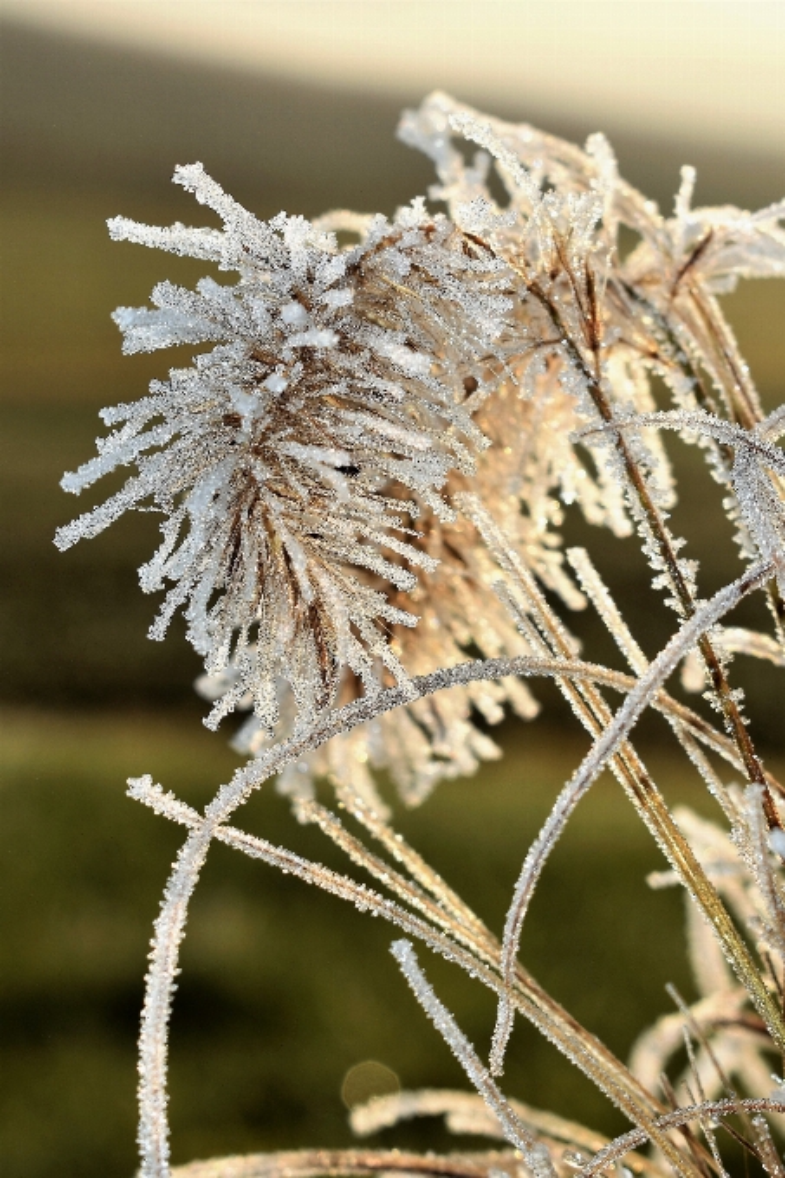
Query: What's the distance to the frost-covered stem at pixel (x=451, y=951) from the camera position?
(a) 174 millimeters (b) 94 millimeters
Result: (a) 174 millimeters
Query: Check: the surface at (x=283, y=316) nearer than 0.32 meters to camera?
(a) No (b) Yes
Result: (b) Yes
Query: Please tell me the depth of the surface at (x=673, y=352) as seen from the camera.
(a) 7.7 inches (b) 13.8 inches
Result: (a) 7.7 inches
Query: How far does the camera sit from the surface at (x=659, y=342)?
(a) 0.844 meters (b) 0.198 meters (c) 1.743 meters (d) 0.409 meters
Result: (b) 0.198 meters
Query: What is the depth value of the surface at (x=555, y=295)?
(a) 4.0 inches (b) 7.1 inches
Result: (b) 7.1 inches
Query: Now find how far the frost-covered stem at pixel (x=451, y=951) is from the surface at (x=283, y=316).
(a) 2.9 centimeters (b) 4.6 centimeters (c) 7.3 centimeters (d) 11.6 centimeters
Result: (c) 7.3 centimeters
